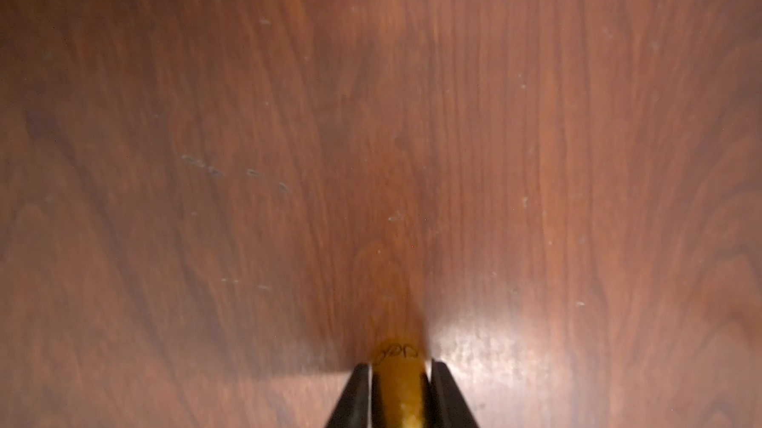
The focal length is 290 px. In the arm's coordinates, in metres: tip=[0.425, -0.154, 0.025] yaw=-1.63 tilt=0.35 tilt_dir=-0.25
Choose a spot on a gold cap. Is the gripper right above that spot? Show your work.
Gold cap: pixel (399, 398)
Spot straight below the gripper: (402, 372)
Gap right in the picture: about -0.002 m
Gap up in the picture: about 0.006 m (as if seen from straight overhead; perspective puts the point's pixel below the landing spot)
Picture right, in the arm's axes = (cos(yaw), sin(yaw)) = (cos(-1.63), sin(-1.63)) = (-0.059, -0.998)
Picture up, in the arm's axes = (-sin(yaw), cos(yaw)) = (0.998, -0.059)
Move = gap right * picture right + gap up * picture up = -0.002 * (-0.059, -0.998) + 0.006 * (0.998, -0.059) = (0.006, 0.002) m
New position = tip + move = (0.425, -0.154) + (0.006, 0.002) = (0.431, -0.152) m
Length of the move = sqrt(0.006^2 + 0.002^2) = 0.006 m
Lined up (within 0.02 m)? 0.006 < 0.02, so yes
